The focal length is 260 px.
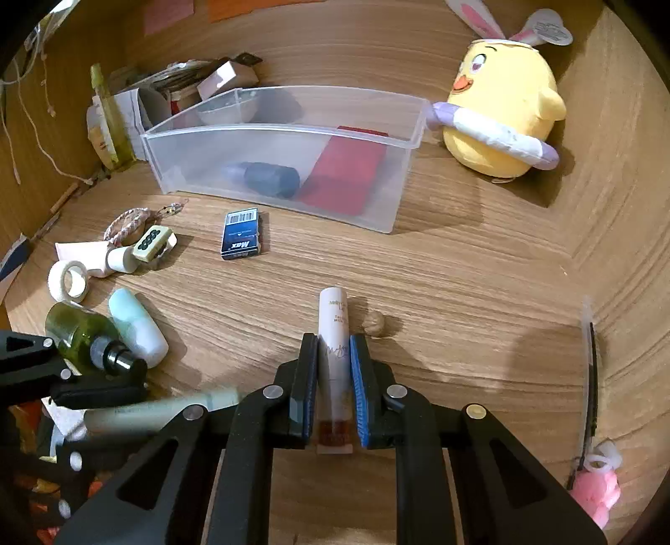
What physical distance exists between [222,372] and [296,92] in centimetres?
30.3

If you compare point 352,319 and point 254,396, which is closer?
point 254,396

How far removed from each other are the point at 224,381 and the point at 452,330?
128 mm

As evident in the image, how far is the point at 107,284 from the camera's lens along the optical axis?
0.161 meters

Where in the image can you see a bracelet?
(126, 224)

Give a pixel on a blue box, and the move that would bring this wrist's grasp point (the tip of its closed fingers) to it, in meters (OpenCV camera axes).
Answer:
(243, 237), offset (-0.063, -0.066, 0.047)

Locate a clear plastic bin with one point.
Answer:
(285,131)

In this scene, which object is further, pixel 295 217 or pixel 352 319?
pixel 295 217

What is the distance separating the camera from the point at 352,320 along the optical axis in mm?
141

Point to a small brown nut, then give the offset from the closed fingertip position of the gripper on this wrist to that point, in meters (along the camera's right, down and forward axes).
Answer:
(374, 324), offset (0.022, -0.012, 0.004)

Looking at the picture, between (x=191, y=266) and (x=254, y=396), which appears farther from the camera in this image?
(x=191, y=266)

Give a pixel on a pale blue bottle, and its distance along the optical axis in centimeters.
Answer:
(138,331), 12.0 centimeters

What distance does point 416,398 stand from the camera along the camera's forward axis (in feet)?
0.243

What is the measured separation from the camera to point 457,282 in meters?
0.156

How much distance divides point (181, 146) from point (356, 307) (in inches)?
7.94

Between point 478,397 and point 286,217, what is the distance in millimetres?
182

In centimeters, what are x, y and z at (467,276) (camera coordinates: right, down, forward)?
(9.4, -0.1, 15.9)

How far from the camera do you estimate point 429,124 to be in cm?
23.6

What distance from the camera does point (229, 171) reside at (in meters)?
0.190

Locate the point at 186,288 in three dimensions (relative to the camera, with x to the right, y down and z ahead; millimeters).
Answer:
(-99, 7, 158)

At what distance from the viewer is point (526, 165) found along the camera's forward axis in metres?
0.192

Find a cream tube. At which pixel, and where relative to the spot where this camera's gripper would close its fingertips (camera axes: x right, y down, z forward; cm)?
(333, 319), offset (0.0, -1.7, -0.6)

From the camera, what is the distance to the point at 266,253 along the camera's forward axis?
0.175 metres
